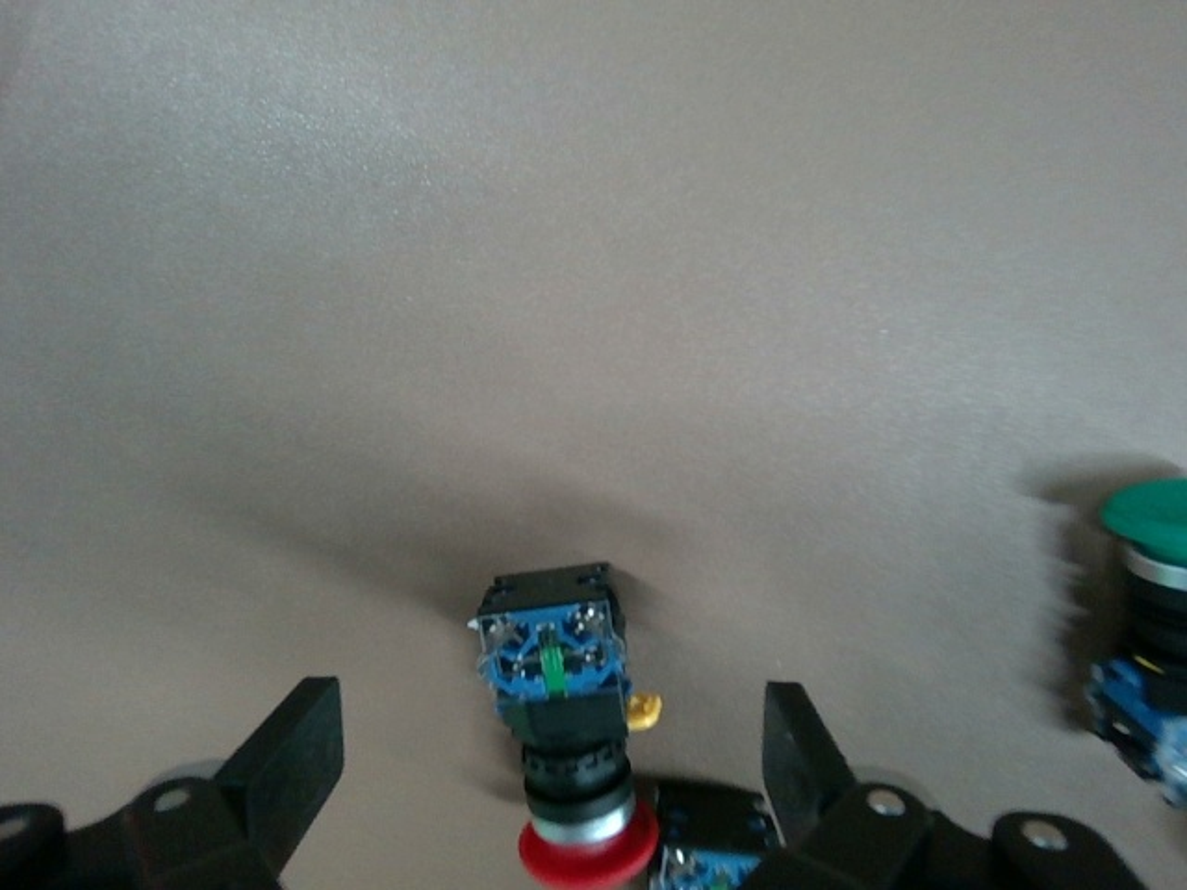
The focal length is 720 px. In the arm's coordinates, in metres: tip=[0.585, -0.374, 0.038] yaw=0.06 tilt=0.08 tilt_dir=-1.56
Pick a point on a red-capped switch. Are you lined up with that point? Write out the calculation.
Red-capped switch: at (557, 716)
Where the gripper would land: (558, 692)
Gap right in the picture ≈ 0.000 m
Gap up in the picture ≈ -0.007 m
Picture right, in the arm's axes = (cos(yaw), sin(yaw)) = (cos(0.06), sin(0.06)) = (0.998, 0.060)
Picture up, in the arm's axes = (-sin(yaw), cos(yaw)) = (-0.060, 0.998)
Move = gap right · picture right + gap up · picture up = 0.000 · (0.998, 0.060) + (-0.007) · (-0.060, 0.998) = (0.000, -0.007) m
Goal = tip + move = (0.585, -0.374) + (0.000, -0.007) = (0.585, -0.381) m
Length of the move = √(0.000² + (-0.007)²) = 0.007 m
Lined up (within 0.02 m)? 0.007 < 0.02, so yes
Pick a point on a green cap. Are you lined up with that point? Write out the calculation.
Green cap: at (1147, 521)
Where the gripper would land: (558, 692)
Gap right in the picture ≈ 0.146 m
Gap up in the picture ≈ 0.040 m
Picture right, in the arm's axes = (cos(yaw), sin(yaw)) = (cos(0.06), sin(0.06)) = (0.998, 0.060)
Picture up, in the arm's axes = (-sin(yaw), cos(yaw)) = (-0.060, 0.998)
Move = gap right · picture right + gap up · picture up = 0.146 · (0.998, 0.060) + 0.040 · (-0.060, 0.998) = (0.143, 0.049) m
Goal = tip + move = (0.585, -0.374) + (0.143, 0.049) = (0.728, -0.325) m
Length of the move = √(0.143² + 0.049²) = 0.151 m
Lined up (within 0.02 m)? 0.151 ≥ 0.02, so no
